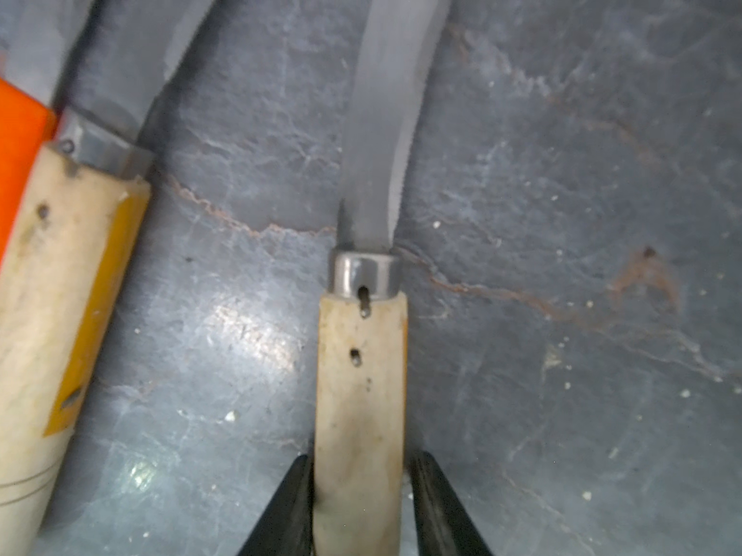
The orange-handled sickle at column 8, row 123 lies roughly 12cm from the fingertips.
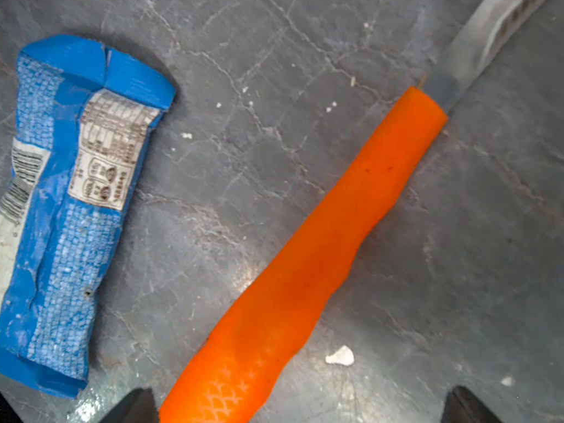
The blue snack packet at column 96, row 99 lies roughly 12cm from the fingertips.
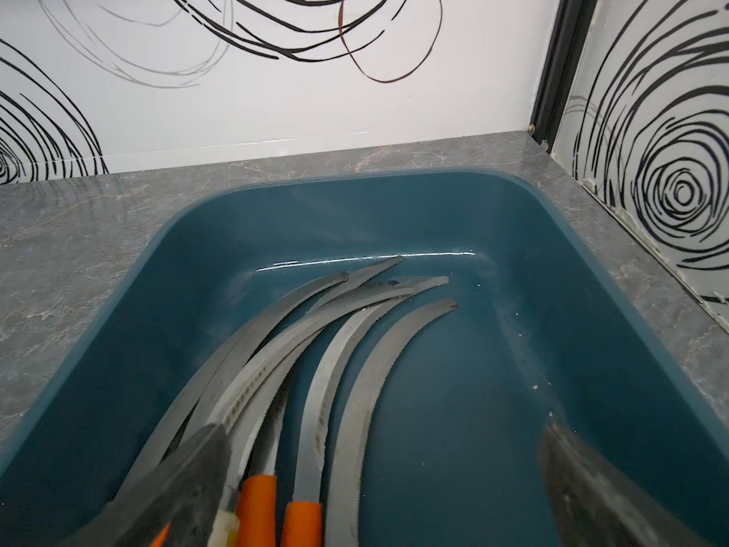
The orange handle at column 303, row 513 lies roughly 8cm from the fingertips.
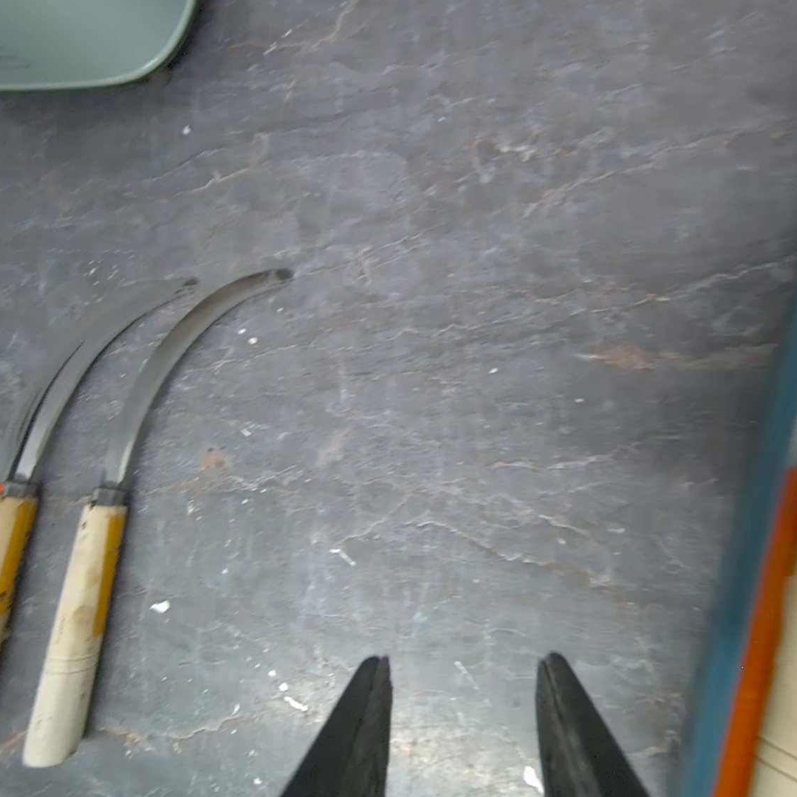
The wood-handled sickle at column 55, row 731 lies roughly 29cm from the fingertips.
